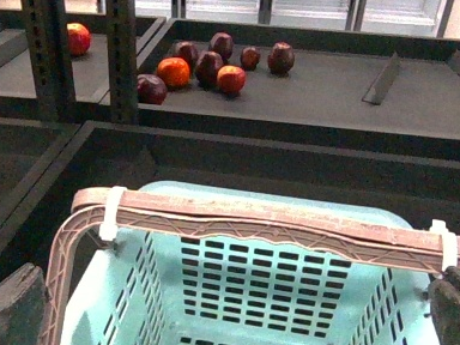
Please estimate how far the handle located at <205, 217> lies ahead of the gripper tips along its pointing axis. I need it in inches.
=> approx. 6.9 in
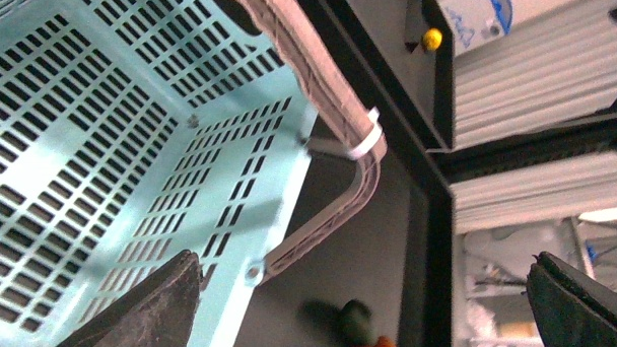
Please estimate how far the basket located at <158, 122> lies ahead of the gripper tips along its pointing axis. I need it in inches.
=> approx. 14.7 in
